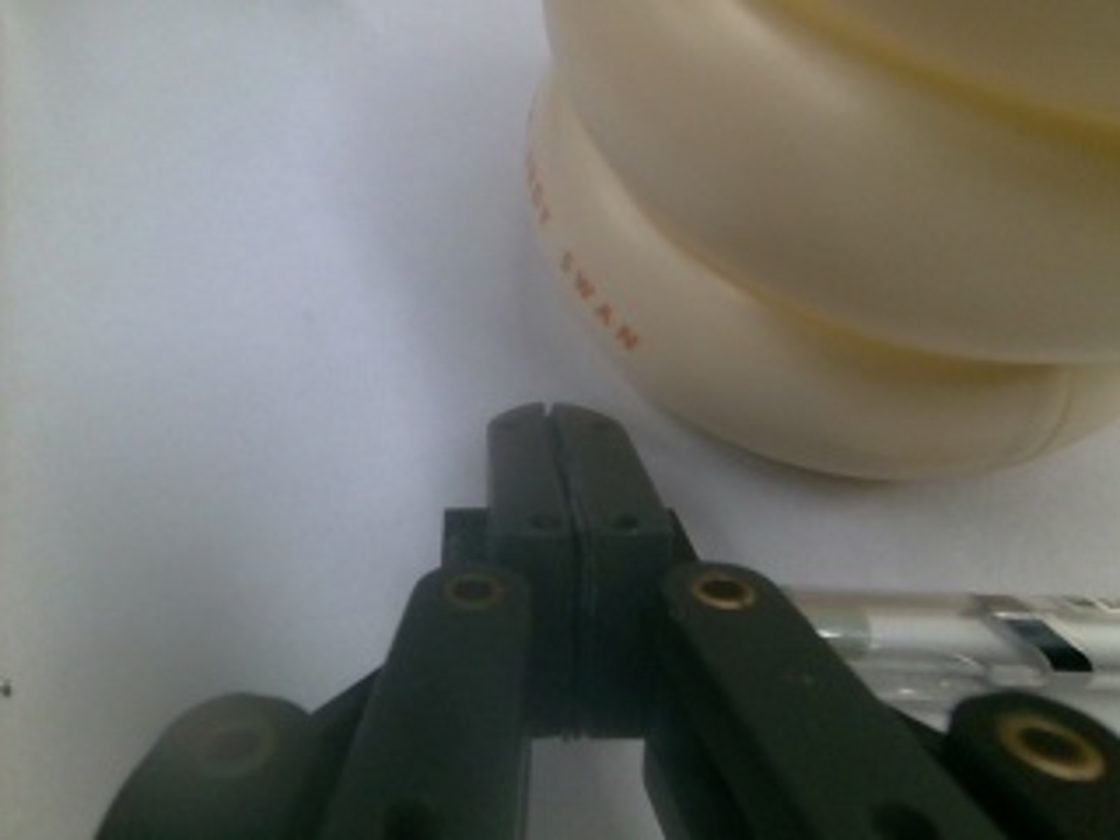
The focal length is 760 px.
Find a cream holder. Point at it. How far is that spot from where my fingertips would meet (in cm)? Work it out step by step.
Where the fingertips would meet: pixel (542, 463), depth ≈ 11.2 cm
Cream holder: pixel (831, 400), depth ≈ 9.3 cm
Forward = object depth - fingertip depth = 9.3 - 11.2 = -1.9 cm
Right of the fingertips ≈ 3.4 cm
Down from the fingertips ≈ -0.9 cm
Total distance = sqrt(forward^2 + right^2 + down^2) = sqrt((-1.9)^2 + 3.4^2 + (-0.9)^2) = 4.0 cm
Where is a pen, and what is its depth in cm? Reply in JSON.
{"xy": [939, 649], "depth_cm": 8.5}
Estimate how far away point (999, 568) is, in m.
0.11
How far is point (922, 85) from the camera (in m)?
0.06
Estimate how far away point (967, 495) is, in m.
0.12
